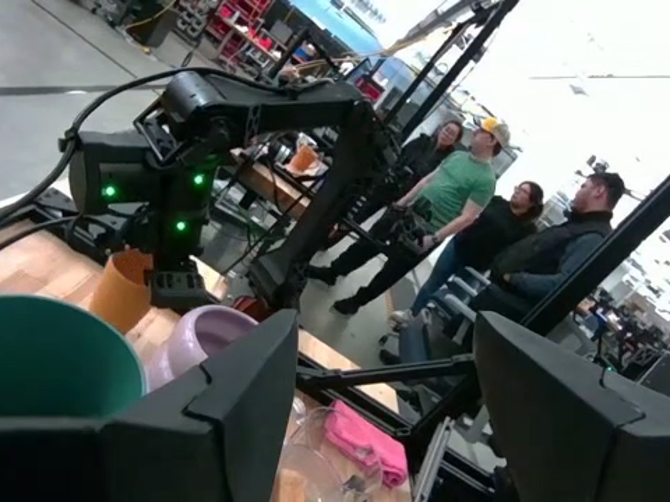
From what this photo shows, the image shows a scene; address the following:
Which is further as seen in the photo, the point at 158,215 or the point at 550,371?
the point at 158,215

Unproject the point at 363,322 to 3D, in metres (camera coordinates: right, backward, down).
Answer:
(0.209, -3.247, 0.517)

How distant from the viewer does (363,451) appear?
67.9 cm

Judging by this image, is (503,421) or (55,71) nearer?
(503,421)

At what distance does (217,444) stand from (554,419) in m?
0.051

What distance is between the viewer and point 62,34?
4067 millimetres

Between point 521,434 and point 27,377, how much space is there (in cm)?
23.8

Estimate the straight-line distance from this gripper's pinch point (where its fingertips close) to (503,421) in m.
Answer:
0.032

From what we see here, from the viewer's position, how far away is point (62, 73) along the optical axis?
3.424m

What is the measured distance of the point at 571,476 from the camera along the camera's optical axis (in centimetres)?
6.6

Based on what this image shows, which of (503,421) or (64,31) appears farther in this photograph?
(64,31)

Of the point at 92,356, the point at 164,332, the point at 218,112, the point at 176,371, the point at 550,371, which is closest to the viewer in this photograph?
the point at 550,371

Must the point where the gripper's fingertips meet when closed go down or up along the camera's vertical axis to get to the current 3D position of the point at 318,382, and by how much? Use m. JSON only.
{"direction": "down", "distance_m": 0.199}

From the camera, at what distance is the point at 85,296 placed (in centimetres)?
61.1

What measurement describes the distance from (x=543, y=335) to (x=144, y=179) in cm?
60.8

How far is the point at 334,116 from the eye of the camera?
1.675 feet

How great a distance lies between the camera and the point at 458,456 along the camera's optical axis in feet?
2.848

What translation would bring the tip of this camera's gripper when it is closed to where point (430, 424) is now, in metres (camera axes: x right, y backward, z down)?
(0.154, -0.674, 0.285)

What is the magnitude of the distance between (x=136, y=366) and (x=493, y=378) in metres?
0.176

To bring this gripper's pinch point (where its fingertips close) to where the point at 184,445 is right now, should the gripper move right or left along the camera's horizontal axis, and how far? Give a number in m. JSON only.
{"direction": "left", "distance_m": 0.031}

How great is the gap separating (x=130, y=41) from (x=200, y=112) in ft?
18.680

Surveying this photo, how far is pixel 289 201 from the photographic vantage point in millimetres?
1694

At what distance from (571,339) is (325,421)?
2158mm

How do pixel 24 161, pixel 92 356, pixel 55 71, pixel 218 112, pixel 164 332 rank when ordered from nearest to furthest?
pixel 92 356
pixel 218 112
pixel 164 332
pixel 24 161
pixel 55 71

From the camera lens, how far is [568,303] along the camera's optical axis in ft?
2.223

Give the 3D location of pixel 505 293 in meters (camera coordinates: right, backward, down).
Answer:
(0.944, -2.450, 0.235)

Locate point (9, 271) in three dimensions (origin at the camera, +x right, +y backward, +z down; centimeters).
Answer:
(-39.4, -55.8, 2.5)
